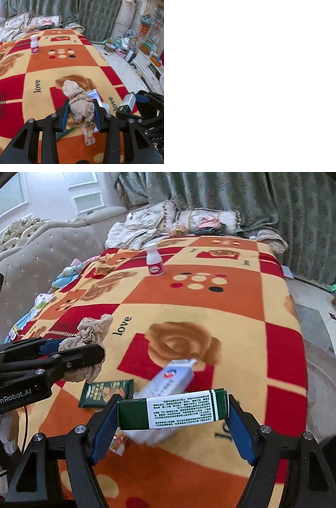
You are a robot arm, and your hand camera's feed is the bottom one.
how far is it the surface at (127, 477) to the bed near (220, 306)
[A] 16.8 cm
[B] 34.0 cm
B
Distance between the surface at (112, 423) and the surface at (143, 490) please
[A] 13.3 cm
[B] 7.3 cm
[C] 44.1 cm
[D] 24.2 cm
A
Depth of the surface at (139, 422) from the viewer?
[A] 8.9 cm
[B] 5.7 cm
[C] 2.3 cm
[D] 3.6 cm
A
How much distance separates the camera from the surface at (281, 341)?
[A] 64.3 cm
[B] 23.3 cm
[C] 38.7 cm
B
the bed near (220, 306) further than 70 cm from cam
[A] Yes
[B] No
B
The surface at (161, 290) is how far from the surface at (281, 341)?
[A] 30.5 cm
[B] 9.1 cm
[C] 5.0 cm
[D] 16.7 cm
A
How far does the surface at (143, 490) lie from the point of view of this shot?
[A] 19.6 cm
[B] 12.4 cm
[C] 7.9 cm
B
